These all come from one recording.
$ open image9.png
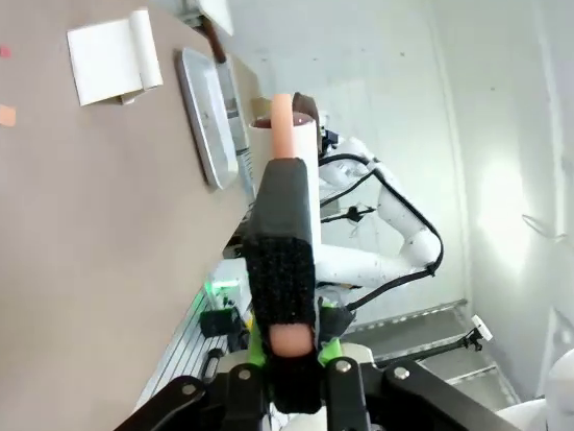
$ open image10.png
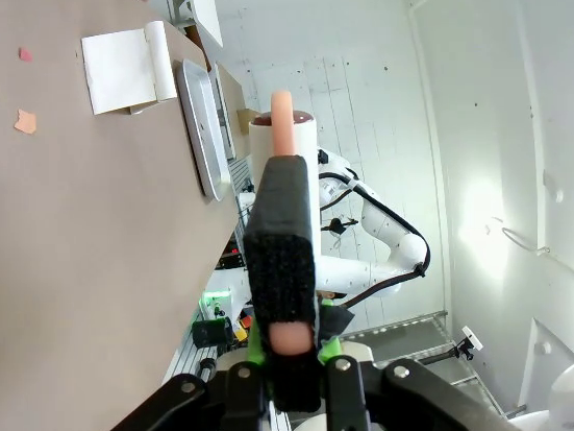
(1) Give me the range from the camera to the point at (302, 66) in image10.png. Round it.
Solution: approximately 414 centimetres
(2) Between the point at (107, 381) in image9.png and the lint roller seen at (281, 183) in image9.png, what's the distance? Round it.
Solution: approximately 35 centimetres
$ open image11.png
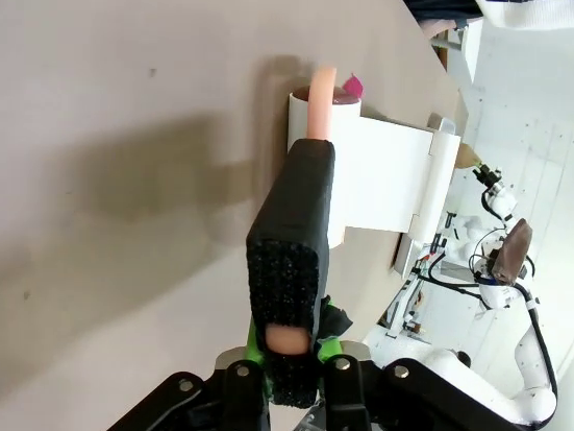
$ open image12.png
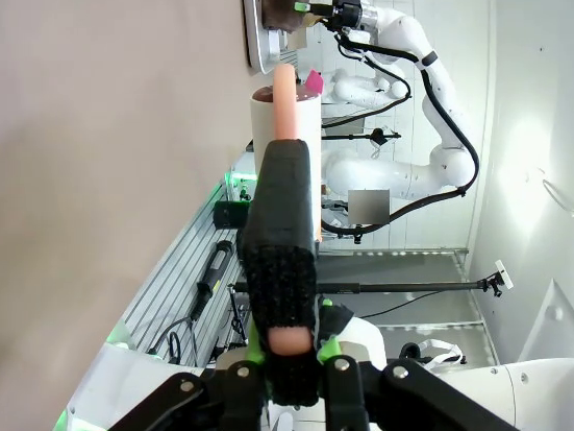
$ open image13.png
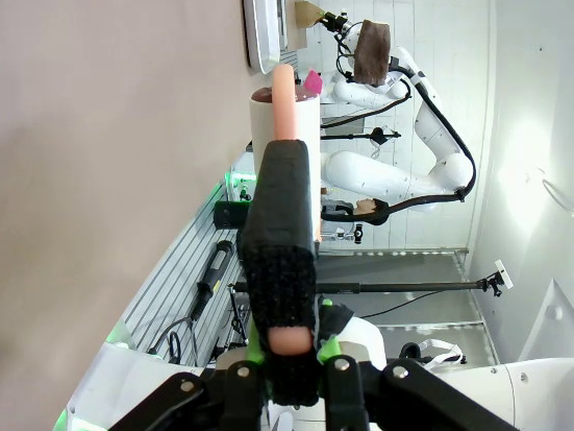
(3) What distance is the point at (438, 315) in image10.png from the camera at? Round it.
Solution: approximately 457 centimetres
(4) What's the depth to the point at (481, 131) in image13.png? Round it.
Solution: approximately 392 centimetres
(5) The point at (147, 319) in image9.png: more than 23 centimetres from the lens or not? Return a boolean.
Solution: true
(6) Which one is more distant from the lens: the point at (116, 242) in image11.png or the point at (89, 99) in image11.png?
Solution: the point at (116, 242) in image11.png
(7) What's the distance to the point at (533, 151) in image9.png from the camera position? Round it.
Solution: approximately 247 centimetres
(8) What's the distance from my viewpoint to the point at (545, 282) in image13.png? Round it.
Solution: approximately 253 centimetres
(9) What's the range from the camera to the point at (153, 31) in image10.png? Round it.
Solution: approximately 43 centimetres
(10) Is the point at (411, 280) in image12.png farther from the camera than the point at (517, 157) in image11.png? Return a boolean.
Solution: true
